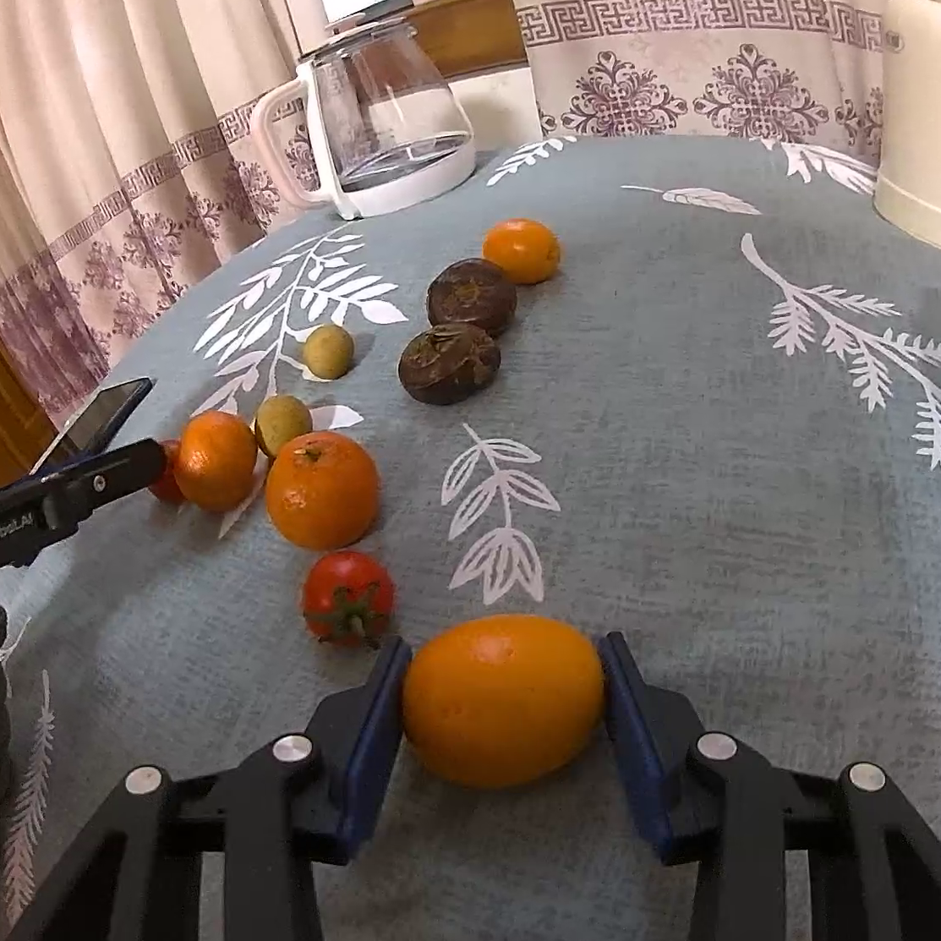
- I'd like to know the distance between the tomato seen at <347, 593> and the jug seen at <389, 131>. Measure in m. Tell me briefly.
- ~0.454 m
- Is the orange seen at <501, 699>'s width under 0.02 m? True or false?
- False.
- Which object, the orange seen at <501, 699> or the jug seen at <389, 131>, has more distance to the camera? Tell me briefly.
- The farther one is the jug.
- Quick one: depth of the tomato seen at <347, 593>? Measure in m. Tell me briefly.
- Looks like 0.131 m.
